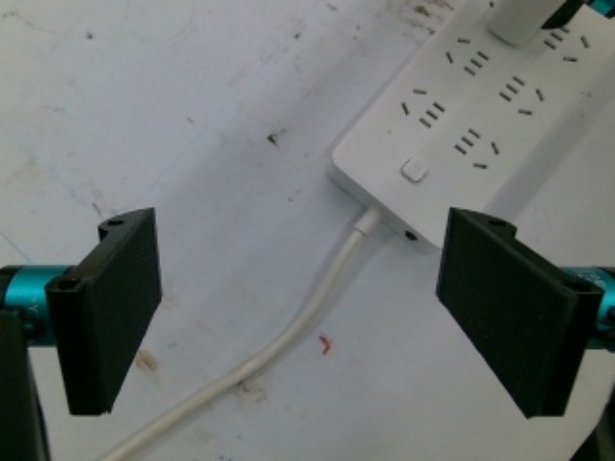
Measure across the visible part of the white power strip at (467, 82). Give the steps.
Real span: about 8.6 cm
Edge pixels: (427, 45), (535, 145)
Span in pixels = sqrt((535 - 427)^2 + (145 - 45)^2) = 147 px
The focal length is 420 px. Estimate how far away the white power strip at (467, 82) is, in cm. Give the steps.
Distance = focal length * real span / span in pixels = 420 * 8.6 / 147 = 24.6 cm
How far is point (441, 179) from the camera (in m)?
0.24
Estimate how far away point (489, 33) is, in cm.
24.7
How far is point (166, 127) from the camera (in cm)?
28.4
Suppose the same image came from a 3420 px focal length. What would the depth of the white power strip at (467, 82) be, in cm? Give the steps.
Distance = focal length * real span / span in pixels = 3420 * 8.6 / 147 = 200.1 cm
